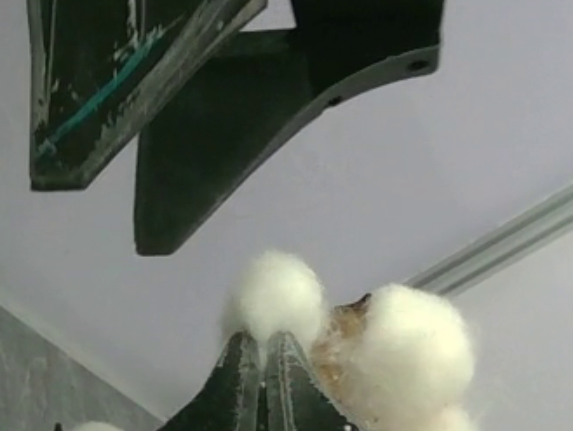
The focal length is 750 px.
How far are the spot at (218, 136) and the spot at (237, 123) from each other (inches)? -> ~0.3 in
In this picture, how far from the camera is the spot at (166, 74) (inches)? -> ~6.6 in
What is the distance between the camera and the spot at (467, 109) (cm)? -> ~72.9 cm
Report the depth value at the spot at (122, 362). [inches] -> ~33.4 in
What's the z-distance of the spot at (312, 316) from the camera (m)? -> ~0.143 m
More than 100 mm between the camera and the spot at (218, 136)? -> yep
